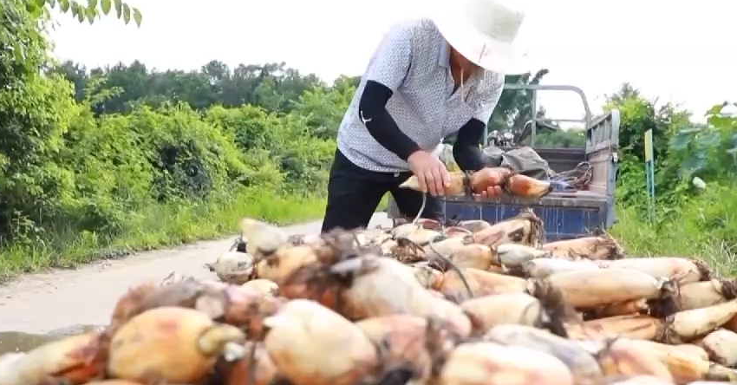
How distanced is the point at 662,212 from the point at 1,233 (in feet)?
17.7

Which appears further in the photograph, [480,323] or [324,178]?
[324,178]

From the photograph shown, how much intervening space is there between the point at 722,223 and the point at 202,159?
4.25 meters

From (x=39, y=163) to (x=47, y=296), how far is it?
0.47 metres

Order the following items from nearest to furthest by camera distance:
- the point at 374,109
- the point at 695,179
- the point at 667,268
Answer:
the point at 667,268 < the point at 374,109 < the point at 695,179

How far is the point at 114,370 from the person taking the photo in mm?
758

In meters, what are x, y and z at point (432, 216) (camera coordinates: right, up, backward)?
(0.19, -0.07, -2.46)

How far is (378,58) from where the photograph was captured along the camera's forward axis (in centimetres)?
216

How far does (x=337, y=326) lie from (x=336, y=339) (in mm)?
16

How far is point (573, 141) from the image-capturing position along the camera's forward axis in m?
6.35

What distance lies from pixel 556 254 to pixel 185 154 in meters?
1.47

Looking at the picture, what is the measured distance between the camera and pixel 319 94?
215cm

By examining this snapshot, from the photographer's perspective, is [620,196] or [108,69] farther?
[620,196]

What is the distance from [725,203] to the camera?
6037mm

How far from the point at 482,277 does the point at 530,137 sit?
5234mm

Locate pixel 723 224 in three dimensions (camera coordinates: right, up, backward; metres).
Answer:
(2.44, -0.22, -5.50)

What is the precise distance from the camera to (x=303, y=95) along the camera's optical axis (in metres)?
2.02

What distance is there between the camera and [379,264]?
2.86 feet

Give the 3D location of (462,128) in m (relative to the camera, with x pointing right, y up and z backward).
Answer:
(0.28, 0.19, -2.39)

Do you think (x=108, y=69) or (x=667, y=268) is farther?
(x=108, y=69)

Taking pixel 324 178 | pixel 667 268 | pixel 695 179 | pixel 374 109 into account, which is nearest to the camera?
pixel 667 268

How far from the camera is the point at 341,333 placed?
71 cm

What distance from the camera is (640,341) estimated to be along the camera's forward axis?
3.10 feet
